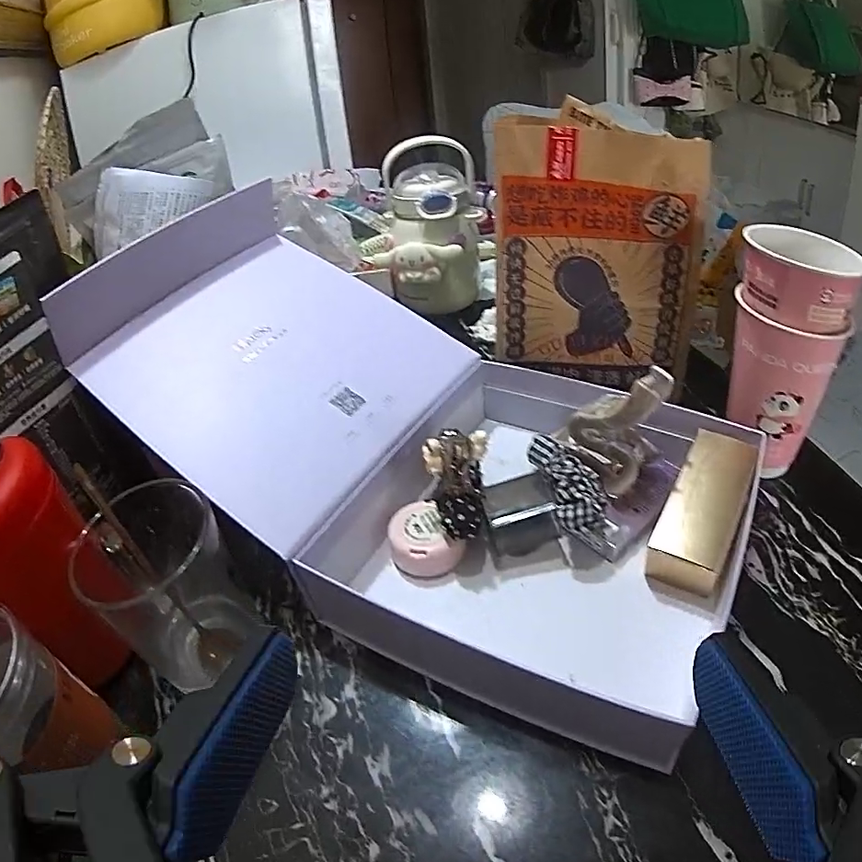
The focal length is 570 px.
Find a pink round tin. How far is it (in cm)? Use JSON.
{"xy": [423, 542], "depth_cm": 34.3}
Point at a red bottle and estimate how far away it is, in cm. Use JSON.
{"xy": [24, 535], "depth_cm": 22.2}
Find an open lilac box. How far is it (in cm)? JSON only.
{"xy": [520, 670], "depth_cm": 24.6}
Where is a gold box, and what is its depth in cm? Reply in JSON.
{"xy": [704, 514], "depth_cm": 31.8}
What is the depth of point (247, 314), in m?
0.378
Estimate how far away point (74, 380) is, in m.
0.314
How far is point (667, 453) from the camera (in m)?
0.400
